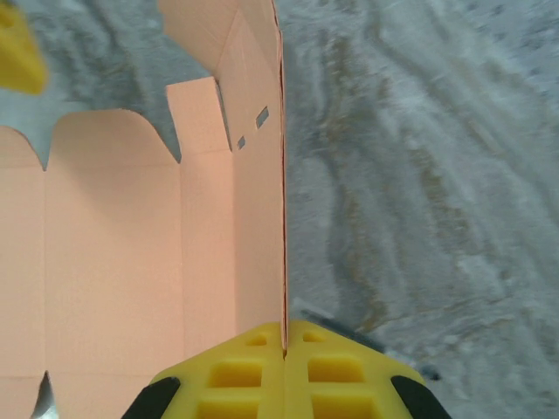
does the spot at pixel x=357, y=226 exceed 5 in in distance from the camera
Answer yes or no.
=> yes
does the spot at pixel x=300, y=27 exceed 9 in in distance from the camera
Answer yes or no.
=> yes
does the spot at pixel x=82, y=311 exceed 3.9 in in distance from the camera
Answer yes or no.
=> yes
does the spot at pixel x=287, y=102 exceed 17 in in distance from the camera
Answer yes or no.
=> no
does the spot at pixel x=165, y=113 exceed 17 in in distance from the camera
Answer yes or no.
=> no
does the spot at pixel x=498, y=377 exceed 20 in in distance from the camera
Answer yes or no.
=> no
